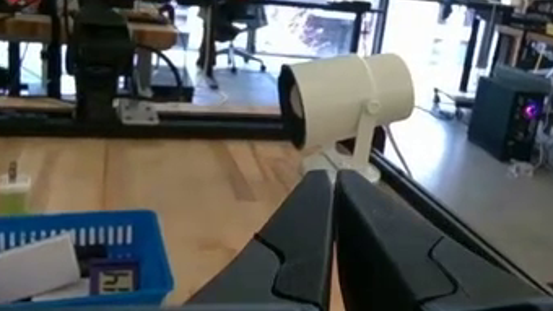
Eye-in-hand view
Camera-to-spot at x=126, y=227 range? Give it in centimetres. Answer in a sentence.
The range from the camera to the spot at x=126, y=227 is 42.6 cm.
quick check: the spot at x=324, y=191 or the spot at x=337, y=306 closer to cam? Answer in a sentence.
Between the spot at x=324, y=191 and the spot at x=337, y=306, the one more in the foreground is the spot at x=324, y=191.
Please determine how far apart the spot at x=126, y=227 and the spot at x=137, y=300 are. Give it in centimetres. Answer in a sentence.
The straight-line distance between the spot at x=126, y=227 and the spot at x=137, y=300 is 10.1 cm.
